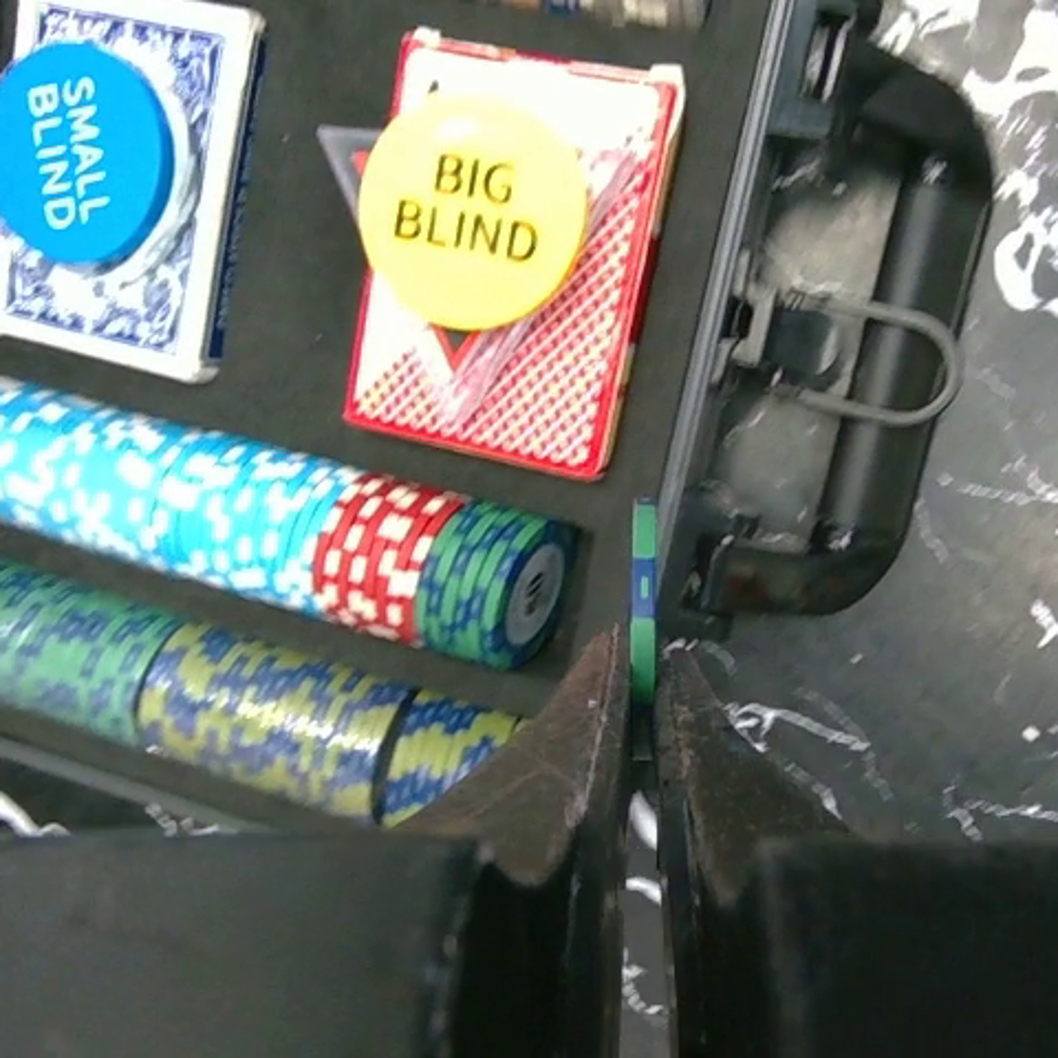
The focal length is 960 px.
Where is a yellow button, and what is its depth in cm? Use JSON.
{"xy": [470, 210], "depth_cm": 20.1}
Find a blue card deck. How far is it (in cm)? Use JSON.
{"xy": [162, 298], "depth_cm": 23.8}
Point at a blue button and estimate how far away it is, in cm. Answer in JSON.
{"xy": [82, 148], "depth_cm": 22.0}
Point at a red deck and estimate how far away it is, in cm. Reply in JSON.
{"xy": [514, 364], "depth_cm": 22.0}
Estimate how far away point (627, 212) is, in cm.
21.1
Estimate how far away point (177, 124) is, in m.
0.229
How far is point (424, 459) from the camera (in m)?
0.235
